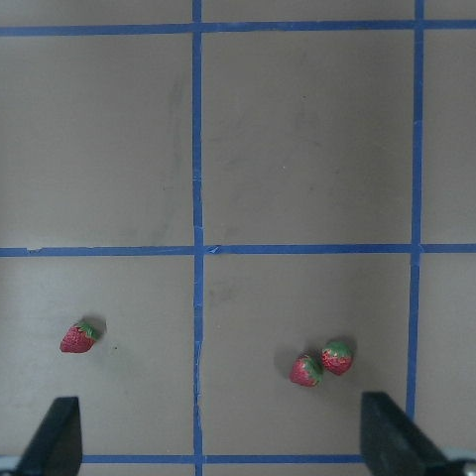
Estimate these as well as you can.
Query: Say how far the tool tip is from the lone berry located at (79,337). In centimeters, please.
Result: 35.0
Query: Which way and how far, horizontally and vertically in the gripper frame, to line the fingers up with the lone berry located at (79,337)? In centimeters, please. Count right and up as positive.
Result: -12.4, -7.9
